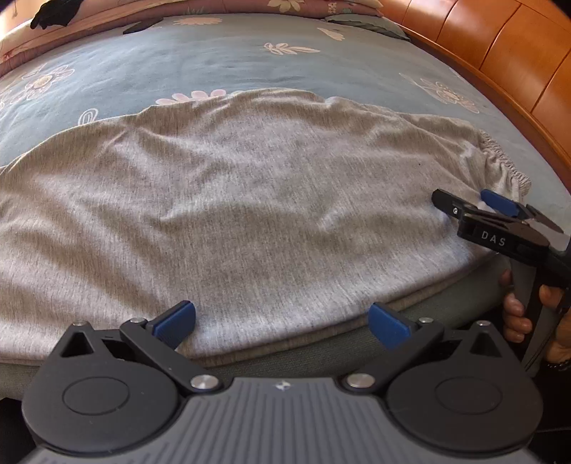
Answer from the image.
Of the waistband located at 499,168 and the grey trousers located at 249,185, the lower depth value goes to the grey trousers.
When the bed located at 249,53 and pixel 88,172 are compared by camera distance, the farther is the bed located at 249,53.
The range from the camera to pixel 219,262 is 167mm.
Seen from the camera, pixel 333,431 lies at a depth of 42mm.
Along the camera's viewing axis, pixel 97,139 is 198mm out.
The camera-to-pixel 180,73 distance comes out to 323mm.
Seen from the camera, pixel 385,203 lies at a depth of 207mm.
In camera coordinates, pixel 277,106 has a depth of 259mm.
